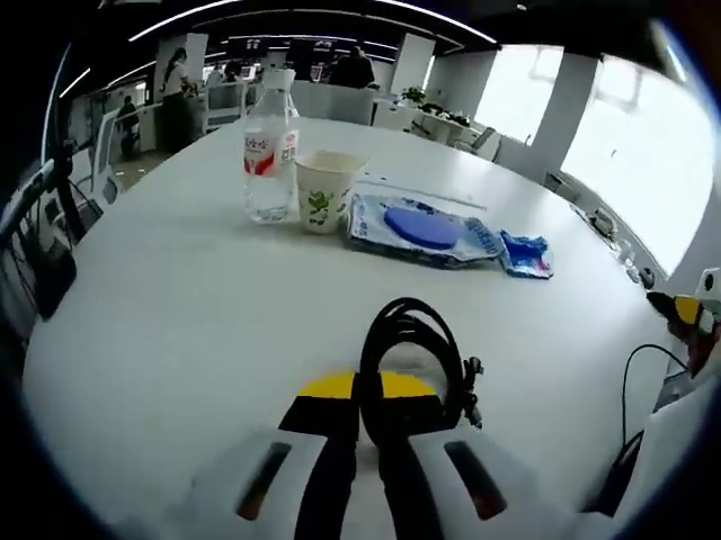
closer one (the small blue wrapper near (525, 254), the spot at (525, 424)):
the spot at (525, 424)
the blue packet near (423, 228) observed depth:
30 centimeters
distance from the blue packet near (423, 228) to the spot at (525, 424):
26 centimeters
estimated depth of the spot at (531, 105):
216 centimeters
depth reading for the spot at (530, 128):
230 centimeters
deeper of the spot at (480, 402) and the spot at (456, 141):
the spot at (456, 141)
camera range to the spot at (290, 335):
18 centimeters
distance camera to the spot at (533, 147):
223 centimeters
